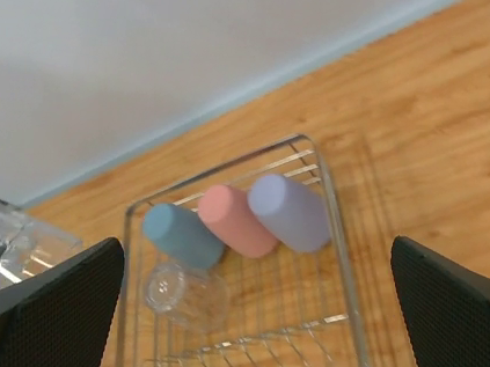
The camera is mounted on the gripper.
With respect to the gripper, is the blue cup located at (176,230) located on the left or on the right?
Left
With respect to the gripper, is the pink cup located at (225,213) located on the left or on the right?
Left
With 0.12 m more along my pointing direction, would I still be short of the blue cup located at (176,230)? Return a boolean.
True
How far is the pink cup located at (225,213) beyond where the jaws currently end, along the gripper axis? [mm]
About 238 mm
